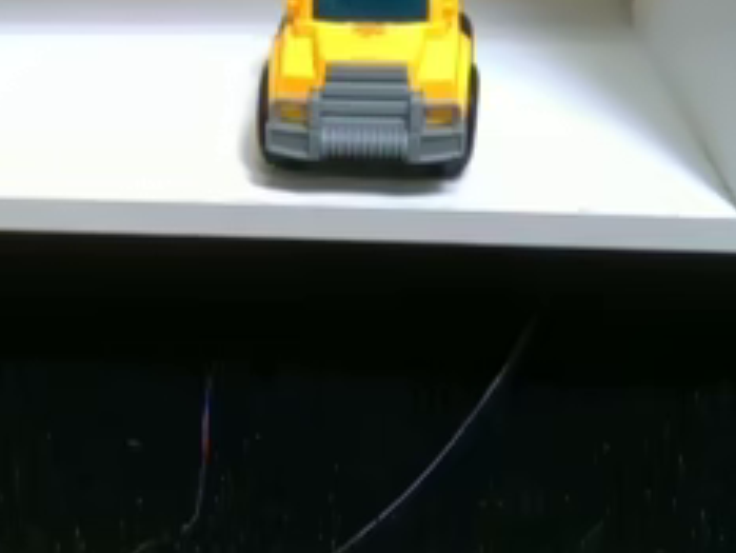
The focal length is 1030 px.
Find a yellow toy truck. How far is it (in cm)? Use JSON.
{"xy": [368, 86], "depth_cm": 27.9}
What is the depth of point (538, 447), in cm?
34.7
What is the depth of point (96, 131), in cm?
34.3
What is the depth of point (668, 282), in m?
0.433
